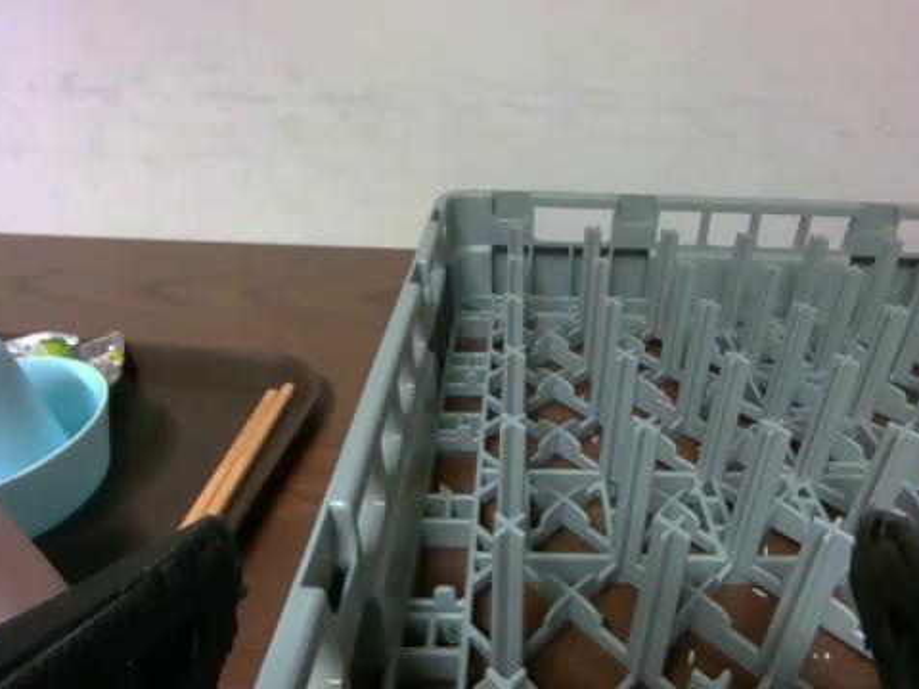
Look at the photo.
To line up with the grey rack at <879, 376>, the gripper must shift right.
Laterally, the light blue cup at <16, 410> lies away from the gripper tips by 24.2 centimeters left.
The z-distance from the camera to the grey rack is 38.4 centimeters.
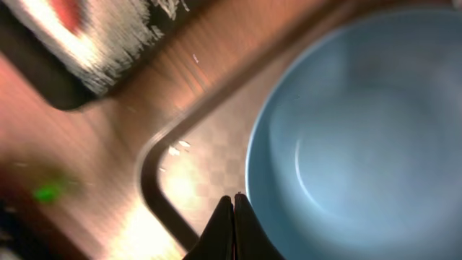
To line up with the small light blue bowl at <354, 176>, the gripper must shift right.
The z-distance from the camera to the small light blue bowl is 20.0 centimeters.
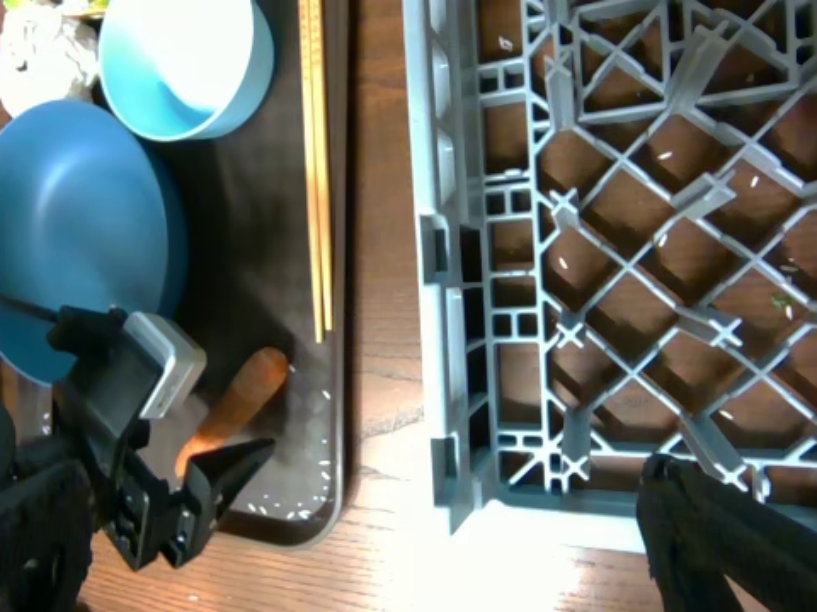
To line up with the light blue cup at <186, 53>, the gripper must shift left.
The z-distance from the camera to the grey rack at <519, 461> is 31.0 centimeters.
